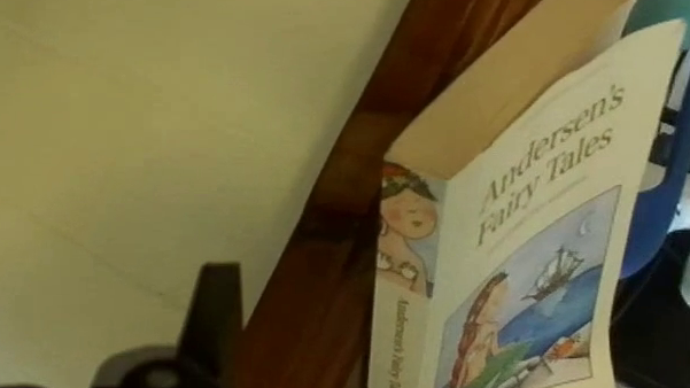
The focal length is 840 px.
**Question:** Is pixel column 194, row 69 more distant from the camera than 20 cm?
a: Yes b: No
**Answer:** a

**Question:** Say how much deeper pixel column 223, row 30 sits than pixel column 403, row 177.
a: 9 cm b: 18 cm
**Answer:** b

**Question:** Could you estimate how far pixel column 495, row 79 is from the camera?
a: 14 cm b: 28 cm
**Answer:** b

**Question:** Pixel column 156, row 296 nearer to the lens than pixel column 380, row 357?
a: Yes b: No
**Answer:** b

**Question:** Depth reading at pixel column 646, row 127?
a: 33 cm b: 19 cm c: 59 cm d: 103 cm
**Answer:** a

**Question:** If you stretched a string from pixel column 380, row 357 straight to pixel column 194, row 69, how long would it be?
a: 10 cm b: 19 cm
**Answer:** b

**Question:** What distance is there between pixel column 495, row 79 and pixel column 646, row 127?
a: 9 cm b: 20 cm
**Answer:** a

